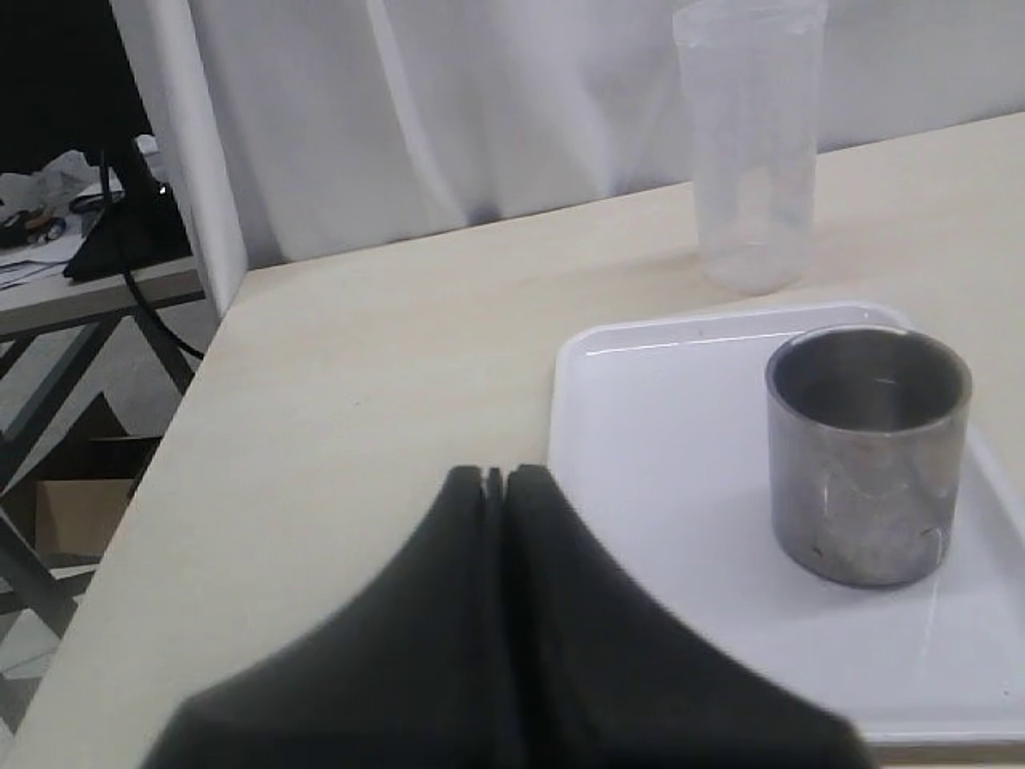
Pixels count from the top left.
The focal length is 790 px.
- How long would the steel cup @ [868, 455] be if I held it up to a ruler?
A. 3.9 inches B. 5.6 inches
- A
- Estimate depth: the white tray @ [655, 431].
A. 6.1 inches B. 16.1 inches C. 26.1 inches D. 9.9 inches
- B
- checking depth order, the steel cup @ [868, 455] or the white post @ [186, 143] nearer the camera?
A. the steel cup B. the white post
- A
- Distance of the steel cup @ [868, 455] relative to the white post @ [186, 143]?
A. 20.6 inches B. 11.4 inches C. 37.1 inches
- A
